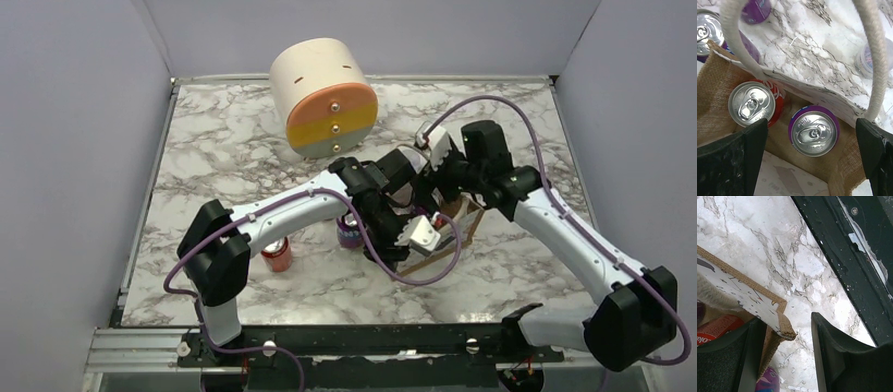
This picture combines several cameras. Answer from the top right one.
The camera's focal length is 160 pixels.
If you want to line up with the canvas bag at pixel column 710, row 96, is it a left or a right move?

Left.

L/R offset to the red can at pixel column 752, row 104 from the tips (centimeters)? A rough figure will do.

Left: 7 centimeters.

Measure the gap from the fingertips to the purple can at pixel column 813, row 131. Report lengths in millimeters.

48 millimeters.

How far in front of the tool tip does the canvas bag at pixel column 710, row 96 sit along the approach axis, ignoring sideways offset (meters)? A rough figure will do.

0.03 meters.

